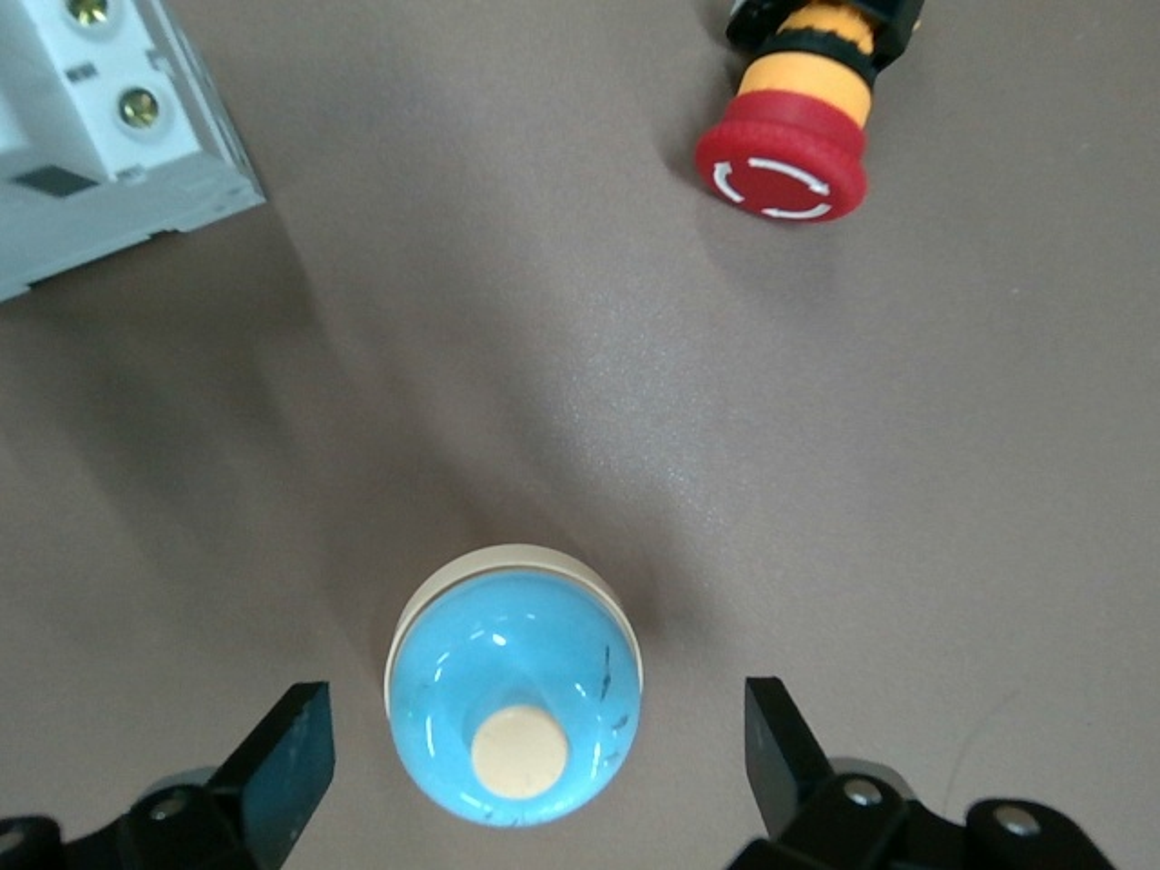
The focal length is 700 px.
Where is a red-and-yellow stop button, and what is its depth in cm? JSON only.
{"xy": [791, 156], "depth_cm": 14.2}
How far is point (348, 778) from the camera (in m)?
0.182
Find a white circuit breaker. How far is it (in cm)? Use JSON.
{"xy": [107, 145], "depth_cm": 11.8}
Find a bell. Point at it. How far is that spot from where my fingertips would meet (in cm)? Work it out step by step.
Where the fingertips would meet: pixel (537, 693), depth ≈ 16.4 cm
Bell: pixel (515, 713), depth ≈ 14.3 cm
Forward = object depth - fingertip depth = 14.3 - 16.4 = -2.1 cm
Right of the fingertips ≈ -0.3 cm
Down from the fingertips ≈ -0.3 cm
Distance = √(forward² + right² + down²) = √((-2.1)² + (-0.3)² + (-0.3)²) = 2.1 cm
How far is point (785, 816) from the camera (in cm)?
11.7
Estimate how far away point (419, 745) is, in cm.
14.9
